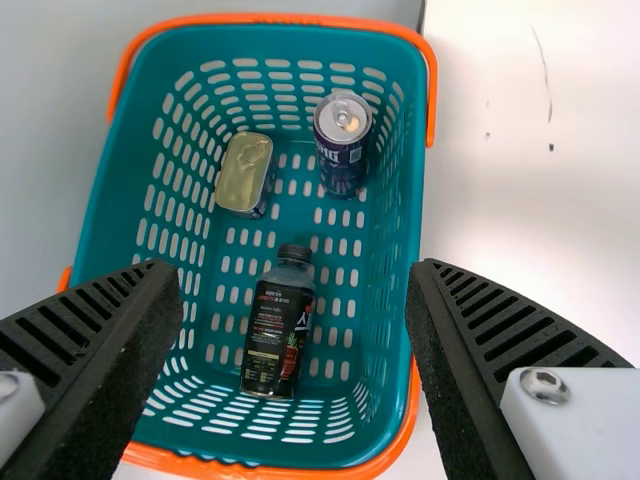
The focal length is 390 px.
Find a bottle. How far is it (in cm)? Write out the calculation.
Position in the image: (283, 305)
Opposite edges: (266, 396), (294, 244)
Span in pixels = sqrt((294 - 266)^2 + (396 - 244)^2) = 155 px
Actual span ≈ 16.2 cm
Distance from the camera = focal length * actual span / span in pixels = 390 * 16.2 / 155 = 40.8 cm
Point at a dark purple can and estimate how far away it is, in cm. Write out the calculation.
Position in the image: (343, 117)
Opposite edges: (316, 145), (368, 145)
Span in pixels = 368 - 316 = 52 px
Actual span ≈ 5.0 cm
Distance from the camera = focal length * actual span / span in pixels = 390 * 5.0 / 52 = 37.5 cm
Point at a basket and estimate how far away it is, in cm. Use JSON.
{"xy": [212, 77], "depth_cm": 42.3}
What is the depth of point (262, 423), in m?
0.349
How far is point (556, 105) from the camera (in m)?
0.367
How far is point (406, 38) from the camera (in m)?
0.340
